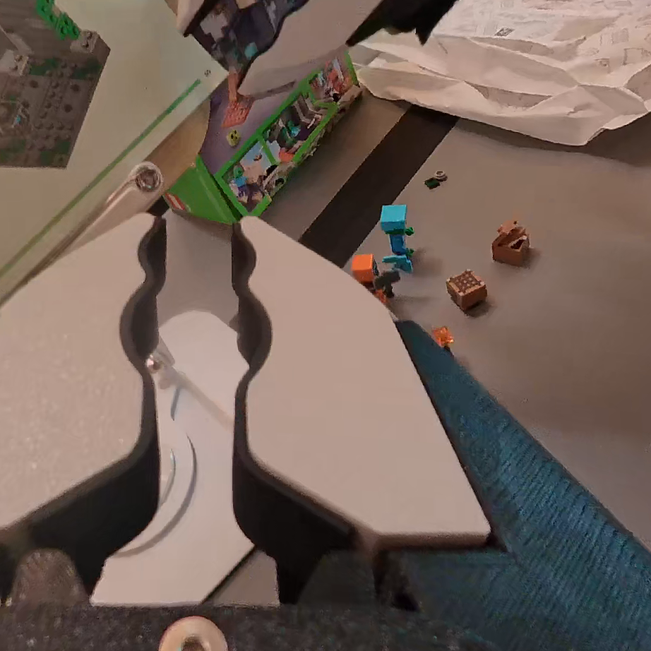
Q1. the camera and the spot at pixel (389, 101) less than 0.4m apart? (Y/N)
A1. N.

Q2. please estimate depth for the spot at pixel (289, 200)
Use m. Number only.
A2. 0.468

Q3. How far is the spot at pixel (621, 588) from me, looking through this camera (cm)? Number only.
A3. 7.0

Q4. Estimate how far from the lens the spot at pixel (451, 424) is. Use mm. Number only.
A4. 84

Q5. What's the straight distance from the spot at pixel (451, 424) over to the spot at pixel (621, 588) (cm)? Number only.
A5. 2.3

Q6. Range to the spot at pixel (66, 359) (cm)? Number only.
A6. 8.0

